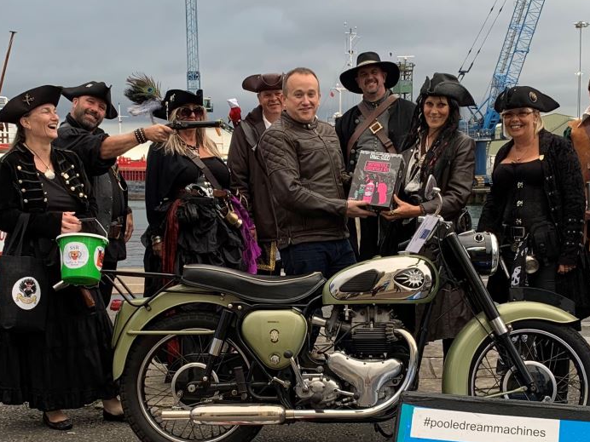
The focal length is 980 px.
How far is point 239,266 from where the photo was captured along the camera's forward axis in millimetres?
6189

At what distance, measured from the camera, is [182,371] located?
4.73m

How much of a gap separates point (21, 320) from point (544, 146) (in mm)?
3153

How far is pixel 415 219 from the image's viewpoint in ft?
18.4

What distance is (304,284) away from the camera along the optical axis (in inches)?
188

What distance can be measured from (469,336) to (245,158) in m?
2.19

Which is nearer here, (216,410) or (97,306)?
(216,410)

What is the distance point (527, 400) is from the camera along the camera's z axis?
4.05 metres

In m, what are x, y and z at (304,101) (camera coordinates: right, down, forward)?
(0.06, -0.67, 5.64)

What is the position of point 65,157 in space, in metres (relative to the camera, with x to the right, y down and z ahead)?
(-1.31, -0.35, 5.76)

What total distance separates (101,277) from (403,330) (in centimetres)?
174

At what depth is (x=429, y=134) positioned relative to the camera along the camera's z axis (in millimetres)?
5844

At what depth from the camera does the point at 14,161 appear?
5515 mm

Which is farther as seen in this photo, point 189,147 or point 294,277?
point 189,147

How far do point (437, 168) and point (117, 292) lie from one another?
1.96 meters

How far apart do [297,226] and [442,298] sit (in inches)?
43.3

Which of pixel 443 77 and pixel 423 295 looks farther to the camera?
pixel 443 77

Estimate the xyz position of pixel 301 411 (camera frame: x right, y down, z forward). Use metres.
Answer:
(0.03, 0.91, 4.65)

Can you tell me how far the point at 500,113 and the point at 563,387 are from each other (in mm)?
1948

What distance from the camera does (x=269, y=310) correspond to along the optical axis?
4.73 m

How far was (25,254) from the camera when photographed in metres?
5.54
